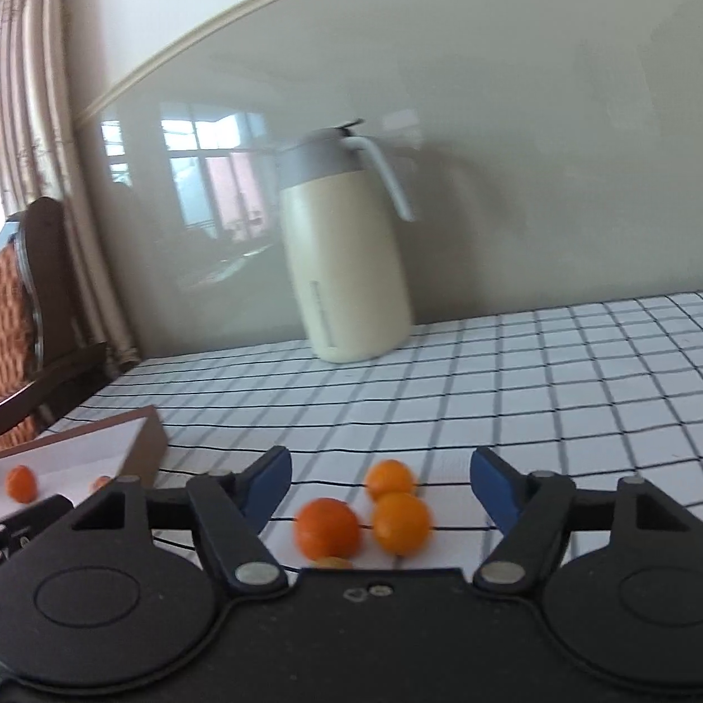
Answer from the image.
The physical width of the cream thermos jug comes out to thirteen centimetres.
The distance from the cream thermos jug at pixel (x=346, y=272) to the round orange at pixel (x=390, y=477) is twenty-seven centimetres.
